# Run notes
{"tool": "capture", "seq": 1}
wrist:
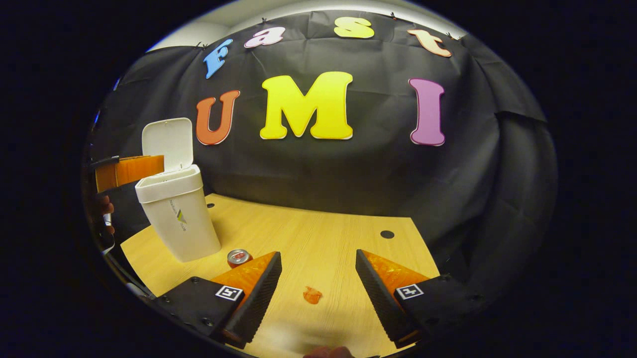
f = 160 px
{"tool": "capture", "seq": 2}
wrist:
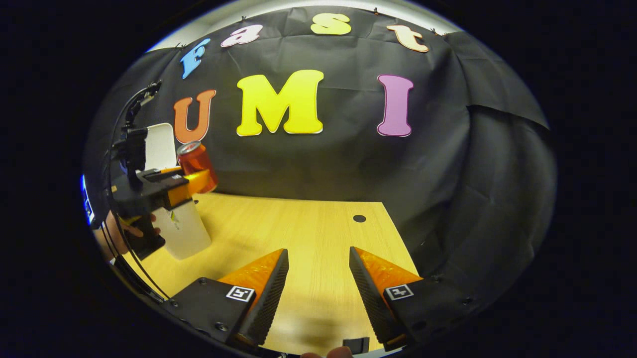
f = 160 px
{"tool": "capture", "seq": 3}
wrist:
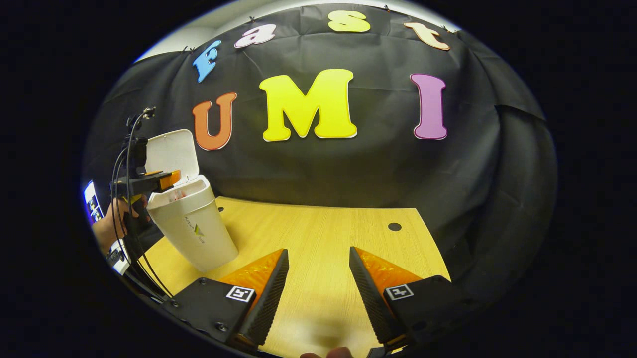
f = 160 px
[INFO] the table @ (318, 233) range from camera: 21.5 inches.
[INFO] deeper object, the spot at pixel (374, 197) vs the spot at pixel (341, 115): The spot at pixel (374, 197).
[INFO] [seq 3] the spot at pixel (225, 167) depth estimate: 26.5 inches.
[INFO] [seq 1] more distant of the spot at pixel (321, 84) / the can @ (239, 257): The spot at pixel (321, 84).
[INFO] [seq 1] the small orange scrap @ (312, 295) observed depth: 11.2 inches.
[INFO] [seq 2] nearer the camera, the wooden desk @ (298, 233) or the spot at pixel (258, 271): The spot at pixel (258, 271).
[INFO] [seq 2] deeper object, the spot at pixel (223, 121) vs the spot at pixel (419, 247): The spot at pixel (419, 247).
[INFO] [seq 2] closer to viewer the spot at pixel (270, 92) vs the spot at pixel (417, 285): The spot at pixel (417, 285).
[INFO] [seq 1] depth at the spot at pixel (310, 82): 18.5 inches.
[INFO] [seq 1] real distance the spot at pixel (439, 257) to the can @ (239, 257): 36.0 inches.
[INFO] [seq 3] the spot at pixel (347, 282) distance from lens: 13.4 inches.
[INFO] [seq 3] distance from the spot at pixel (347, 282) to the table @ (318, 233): 9.4 inches.
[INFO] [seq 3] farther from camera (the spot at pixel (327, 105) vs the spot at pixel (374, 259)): The spot at pixel (327, 105).
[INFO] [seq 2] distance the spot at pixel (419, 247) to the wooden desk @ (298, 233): 30.8 inches.
